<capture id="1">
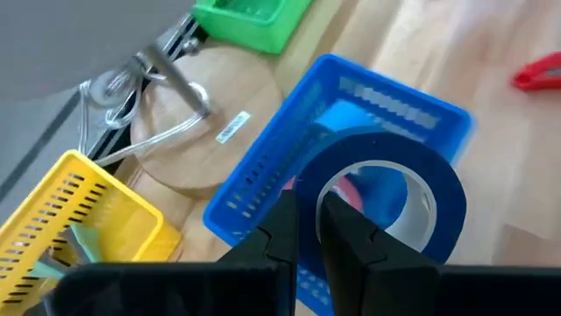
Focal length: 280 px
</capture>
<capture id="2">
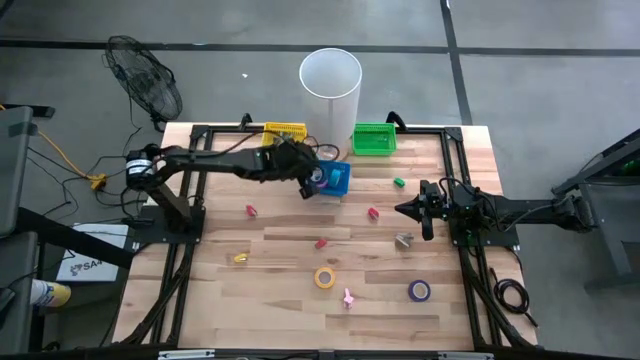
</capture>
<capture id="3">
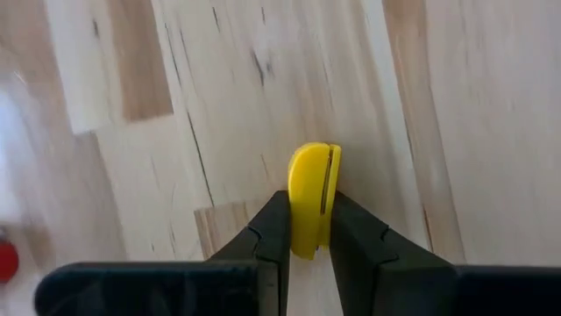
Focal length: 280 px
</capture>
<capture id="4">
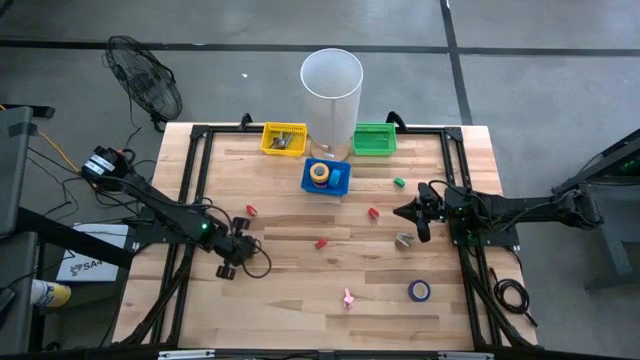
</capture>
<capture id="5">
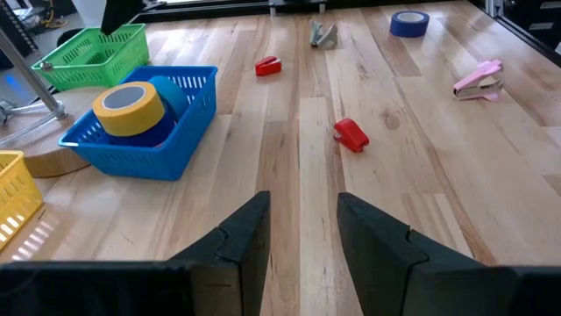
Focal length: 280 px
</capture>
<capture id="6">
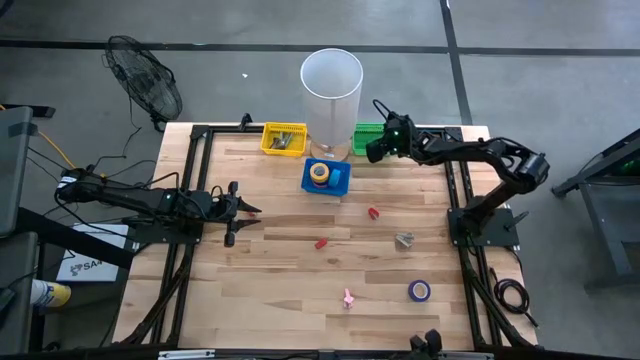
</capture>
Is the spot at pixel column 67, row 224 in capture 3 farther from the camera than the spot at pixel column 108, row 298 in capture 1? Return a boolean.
true
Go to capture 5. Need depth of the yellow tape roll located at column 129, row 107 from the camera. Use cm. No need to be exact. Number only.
27
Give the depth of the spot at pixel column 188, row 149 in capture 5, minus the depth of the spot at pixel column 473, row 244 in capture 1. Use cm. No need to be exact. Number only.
12
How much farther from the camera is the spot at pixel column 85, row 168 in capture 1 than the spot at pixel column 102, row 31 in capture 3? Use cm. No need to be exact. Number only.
11
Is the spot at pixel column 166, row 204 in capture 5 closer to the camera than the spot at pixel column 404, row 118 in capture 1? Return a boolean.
false
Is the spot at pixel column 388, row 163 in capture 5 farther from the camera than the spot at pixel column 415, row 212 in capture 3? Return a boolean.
true
